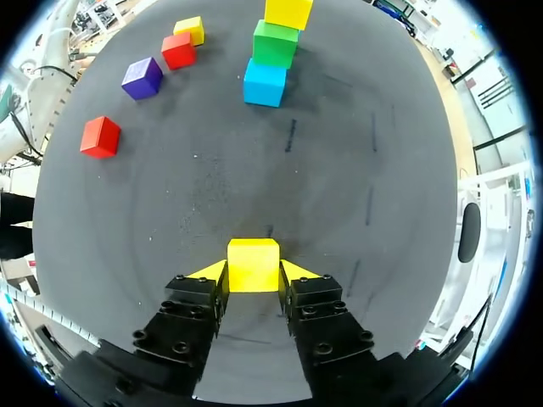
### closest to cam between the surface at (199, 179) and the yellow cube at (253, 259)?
yellow cube at (253, 259)

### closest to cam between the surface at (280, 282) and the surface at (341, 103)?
surface at (280, 282)

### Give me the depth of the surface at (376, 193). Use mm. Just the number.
137

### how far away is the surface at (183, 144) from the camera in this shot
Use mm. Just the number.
132

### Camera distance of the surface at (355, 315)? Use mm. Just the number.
126

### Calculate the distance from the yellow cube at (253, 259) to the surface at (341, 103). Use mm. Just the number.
159

